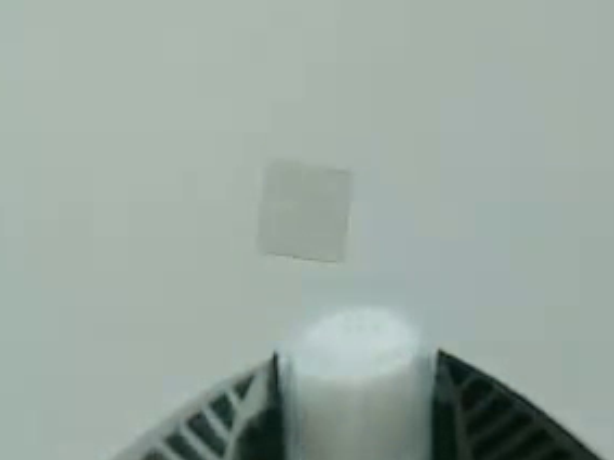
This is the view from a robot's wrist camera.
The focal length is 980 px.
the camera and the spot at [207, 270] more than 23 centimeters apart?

Yes.

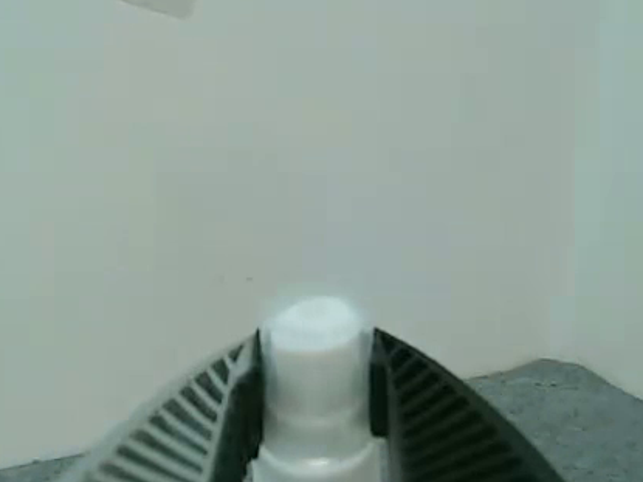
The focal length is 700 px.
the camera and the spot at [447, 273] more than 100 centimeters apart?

No.

